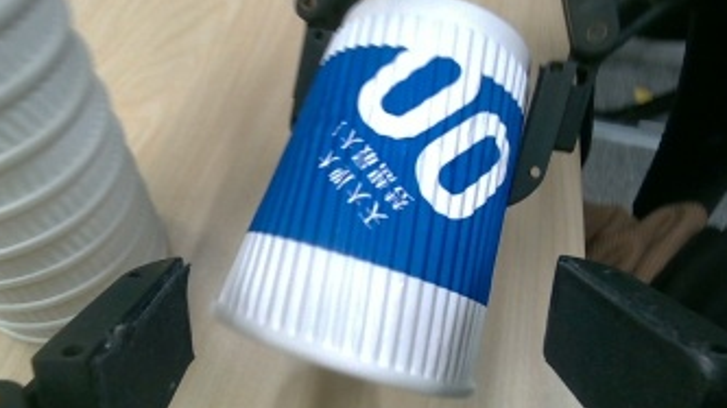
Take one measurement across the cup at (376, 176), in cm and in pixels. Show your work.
Physical size ≈ 5.6 cm
Edge pixels: (287, 147), (502, 219)
Apparent size = sqrt((502 - 287)^2 + (219 - 147)^2) = 227 px
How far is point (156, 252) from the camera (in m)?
0.197
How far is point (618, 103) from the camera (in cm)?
107.2
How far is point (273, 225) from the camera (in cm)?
11.1
